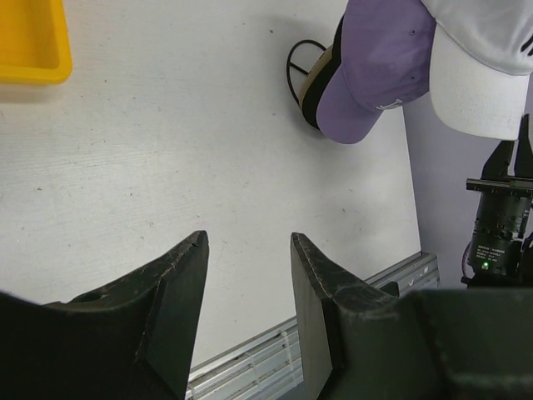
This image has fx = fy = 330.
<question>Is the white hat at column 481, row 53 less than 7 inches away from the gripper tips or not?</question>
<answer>Nope.</answer>
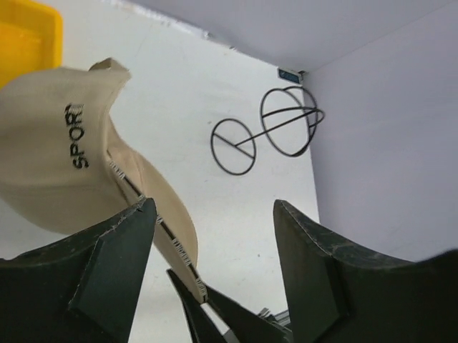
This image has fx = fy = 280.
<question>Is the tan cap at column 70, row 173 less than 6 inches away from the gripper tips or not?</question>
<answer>Yep.</answer>
